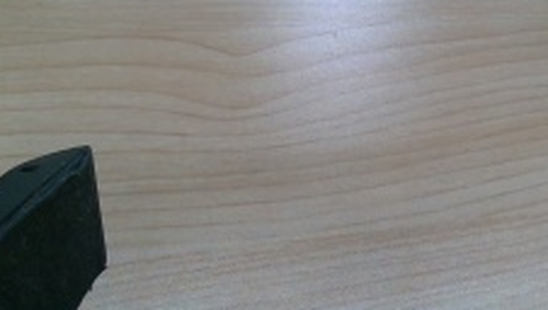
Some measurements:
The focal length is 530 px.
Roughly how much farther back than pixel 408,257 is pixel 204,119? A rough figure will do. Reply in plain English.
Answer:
3 cm, approximately.
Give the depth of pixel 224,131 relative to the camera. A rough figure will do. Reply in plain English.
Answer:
Pixel 224,131 sits about 16 cm away.
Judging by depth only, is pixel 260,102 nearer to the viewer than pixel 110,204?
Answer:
no
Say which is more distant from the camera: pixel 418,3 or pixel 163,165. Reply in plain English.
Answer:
Pixel 418,3 is further.
